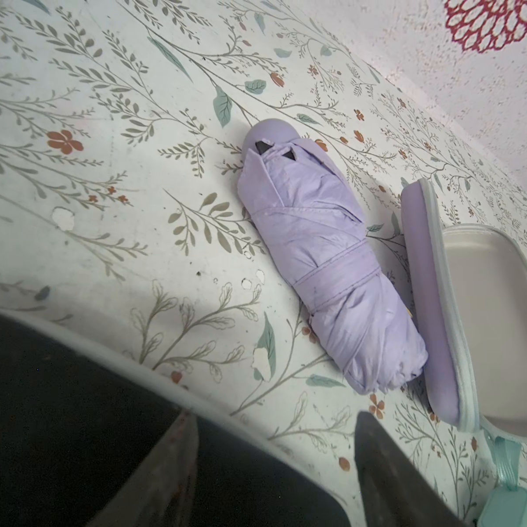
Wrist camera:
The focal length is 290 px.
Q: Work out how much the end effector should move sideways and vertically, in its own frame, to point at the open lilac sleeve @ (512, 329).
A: 8.0 inches right, 3.1 inches down
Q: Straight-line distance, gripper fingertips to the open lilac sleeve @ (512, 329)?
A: 10.3 inches
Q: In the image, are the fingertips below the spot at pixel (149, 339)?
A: yes
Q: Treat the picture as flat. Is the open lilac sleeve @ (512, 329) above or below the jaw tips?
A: above
